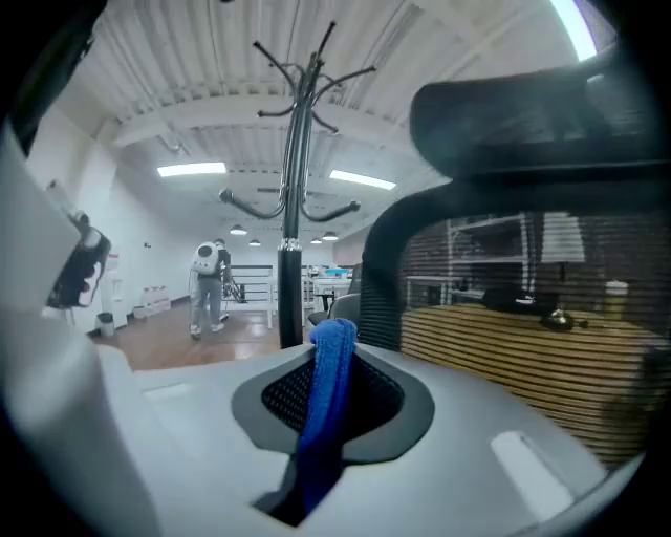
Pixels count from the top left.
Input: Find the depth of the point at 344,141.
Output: ~218.9 centimeters
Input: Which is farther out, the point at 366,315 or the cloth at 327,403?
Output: The point at 366,315
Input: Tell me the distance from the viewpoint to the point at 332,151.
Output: ~246.2 centimeters
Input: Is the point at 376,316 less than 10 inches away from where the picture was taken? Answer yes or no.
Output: Yes
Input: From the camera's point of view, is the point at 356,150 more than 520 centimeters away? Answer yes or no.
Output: No
